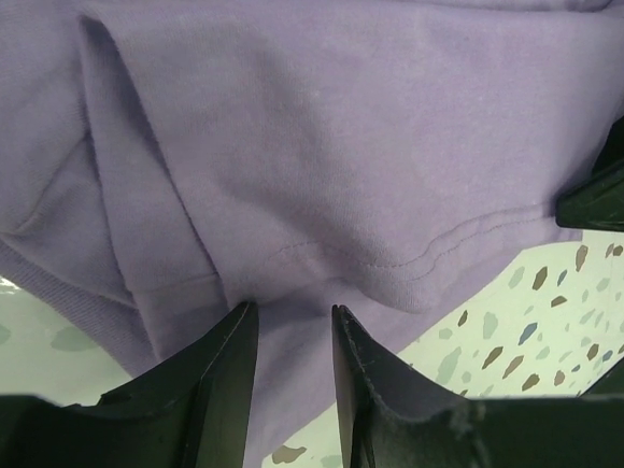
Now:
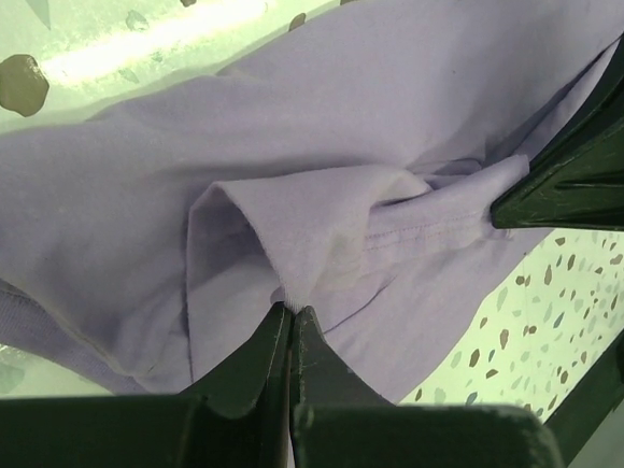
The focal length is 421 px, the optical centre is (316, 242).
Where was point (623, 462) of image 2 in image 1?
out of view
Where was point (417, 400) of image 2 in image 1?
[461, 325]
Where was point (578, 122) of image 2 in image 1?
moved
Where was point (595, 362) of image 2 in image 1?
out of view
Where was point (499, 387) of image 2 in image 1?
[565, 320]
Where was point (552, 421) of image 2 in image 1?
[621, 367]
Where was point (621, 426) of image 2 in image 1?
out of view
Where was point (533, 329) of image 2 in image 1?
[618, 250]
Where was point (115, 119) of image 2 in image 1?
out of view
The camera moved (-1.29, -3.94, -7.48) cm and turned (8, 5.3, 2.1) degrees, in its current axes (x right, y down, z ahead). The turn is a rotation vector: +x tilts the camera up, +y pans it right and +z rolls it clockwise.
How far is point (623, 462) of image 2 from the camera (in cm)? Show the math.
In image 1: out of view, so can't triangulate
Depth ≈ 64.1 cm
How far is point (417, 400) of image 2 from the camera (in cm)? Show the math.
In image 1: (461, 325)
Lens distortion: small
Without the rotation = (461, 325) rotated by (-8, -5.3, -2.1) degrees = (427, 380)
Shift in y = 380 - 400 = -20 px
Pixels from centre = 380 - 242 = 138 px
Depth = (focal length * move down - pixels from centre * move ahead) / shift = (421 * (-3.94) - 138 * (-7.48)) / (-20) = (-1658.74 - (-1032.24)) / (-20) = -626.5 / (-20) = 31.3 cm
